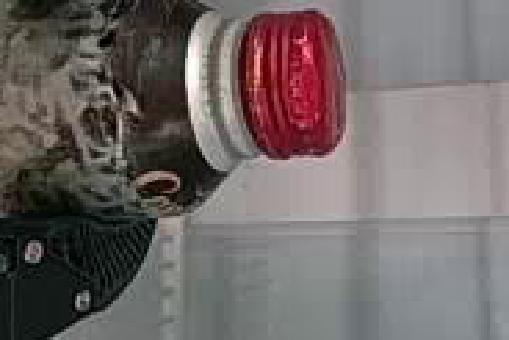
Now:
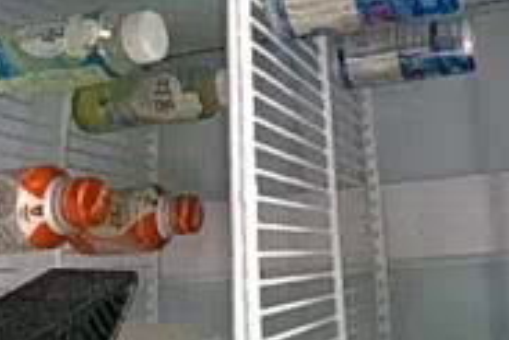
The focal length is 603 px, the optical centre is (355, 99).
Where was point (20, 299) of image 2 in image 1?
on the gripper
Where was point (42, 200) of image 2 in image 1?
out of view
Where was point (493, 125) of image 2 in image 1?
[375, 16]
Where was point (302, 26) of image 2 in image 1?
out of view
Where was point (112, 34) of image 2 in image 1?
out of view
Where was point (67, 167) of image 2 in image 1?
out of view
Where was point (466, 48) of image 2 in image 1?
out of view
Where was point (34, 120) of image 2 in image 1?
out of view
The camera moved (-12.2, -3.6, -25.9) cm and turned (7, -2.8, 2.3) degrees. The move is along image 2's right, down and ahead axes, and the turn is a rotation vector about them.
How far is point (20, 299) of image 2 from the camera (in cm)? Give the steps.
Match in image 1: it moves with the camera, so can't triangulate
Estimated depth ≈ 14.3 cm
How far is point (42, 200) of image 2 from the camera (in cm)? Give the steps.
Match in image 1: out of view, so can't triangulate
Estimated depth ≈ 43.5 cm
